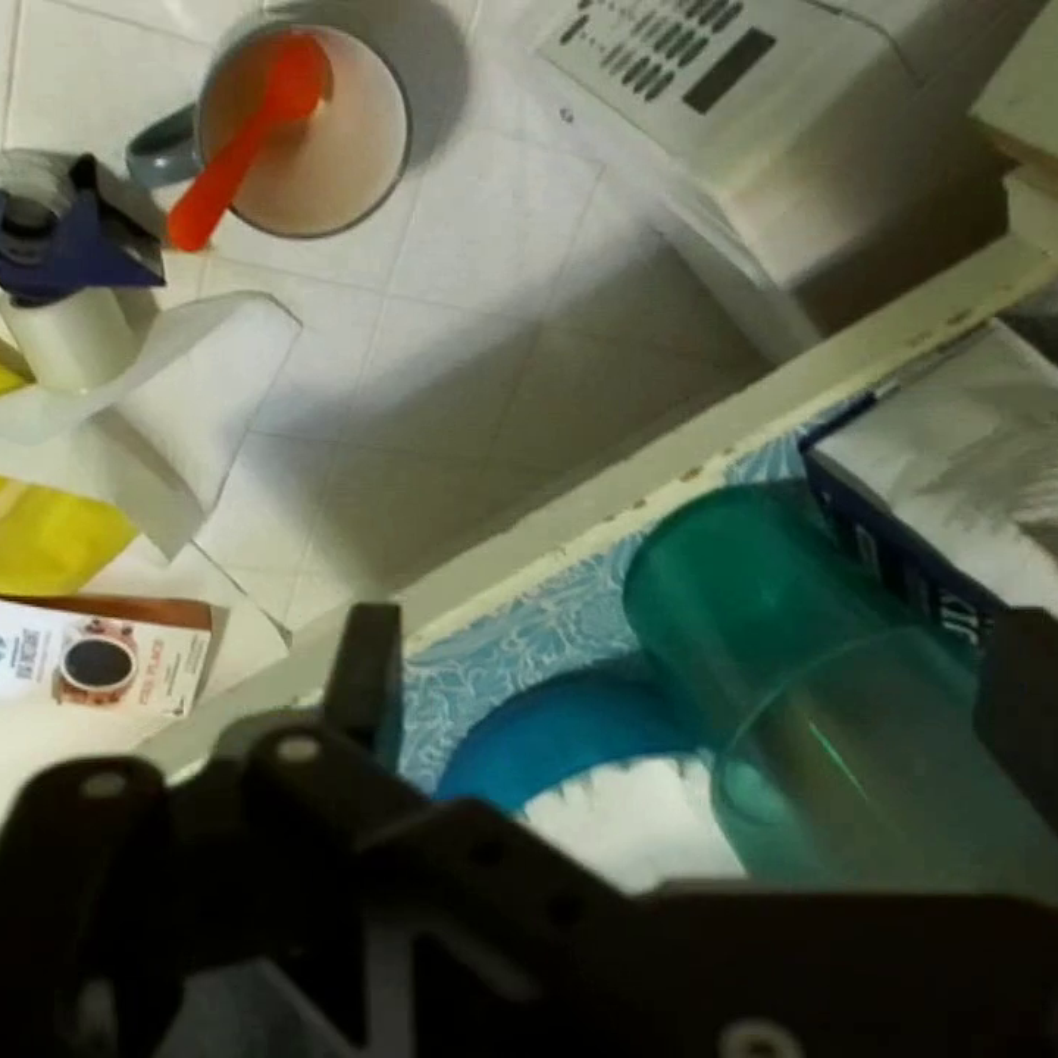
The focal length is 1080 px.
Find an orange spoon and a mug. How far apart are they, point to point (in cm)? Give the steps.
Orange spoon: pixel (297, 71), depth ≈ 52.9 cm
Mug: pixel (331, 163), depth ≈ 53.5 cm
Offset in the image plane ≈ 4.6 cm
Depth offset = 53.5 - 52.9 = 0.6 cm
Total distance = √(offset in the image plane² + depth offset²) = √(4.6² + 0.6²) = 4.6 cm
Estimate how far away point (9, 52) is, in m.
0.518
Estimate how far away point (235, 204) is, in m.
0.499
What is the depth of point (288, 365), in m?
0.665
